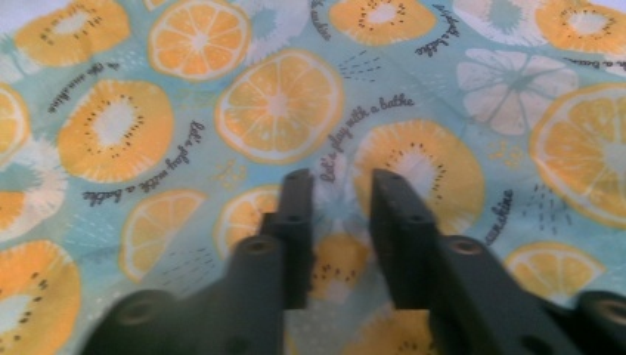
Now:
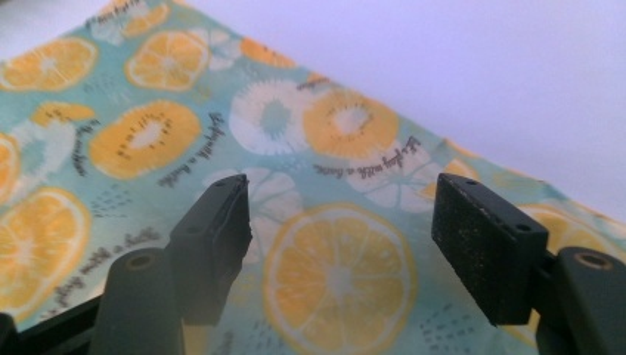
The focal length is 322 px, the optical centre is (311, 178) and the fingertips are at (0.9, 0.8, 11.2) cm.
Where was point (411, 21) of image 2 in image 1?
out of view
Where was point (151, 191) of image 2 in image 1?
[406, 59]
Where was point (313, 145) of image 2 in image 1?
[552, 42]
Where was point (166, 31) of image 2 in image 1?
out of view
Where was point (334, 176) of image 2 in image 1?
[591, 67]
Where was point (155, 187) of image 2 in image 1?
[412, 55]
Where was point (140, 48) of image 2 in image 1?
out of view
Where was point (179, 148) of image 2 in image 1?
[424, 26]
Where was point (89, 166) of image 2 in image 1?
[335, 32]
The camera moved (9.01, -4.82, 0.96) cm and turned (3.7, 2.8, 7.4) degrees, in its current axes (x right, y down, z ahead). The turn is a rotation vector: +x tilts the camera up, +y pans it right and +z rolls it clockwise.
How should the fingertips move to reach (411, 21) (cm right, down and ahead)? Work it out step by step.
Match in image 1: out of view, so can't triangulate
Estimated depth ~ 18.6 cm
Right of the camera = (x - centre x) * depth / focal length = (411 - 311) * 18.6 / 322 = 5.8 cm
Down from the camera = (y - centre y) * depth / focal length = (21 - 178) * 18.6 / 322 = -9.1 cm
Offset = (right, down, depth) - fingertips = (5.8, -9.1, 18.6) - (0.9, 0.8, 11.2) = (4.9, -9.9, 7.4) cm
Between the fingers? no
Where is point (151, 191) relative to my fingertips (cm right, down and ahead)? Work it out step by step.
Match in image 1: (406, 59)
Lens distortion: small
Without the rotation = (406, 59) rotated by (-3.7, -2.8, -7.4) degrees = (373, 74)
Parallax in x = 373 - 151 = 222 px
Pixels from centre = 373 - 311 = 62 px
Depth = (focal length * move right - pixels from centre * move ahead) / parallax = (322 * 9.01 - 62 * 0.96) / 222 = (2901.22 - 59.52) / 222 = 2841.7 / 222 = 12.8 cm
Right of the camera = (x - centre x) * depth / focal length = (151 - 311) * 12.8 / 322 = -6.4 cm
Down from the camera = (y - centre y) * depth / focal length = (191 - 178) * 12.8 / 322 = 0.5 cm
Offset = (right, down, depth) - fingertips = (-6.4, 0.5, 12.8) - (0.9, 0.8, 11.2) = (-7.3, -0.3, 1.6) cm
Between the fingers? no
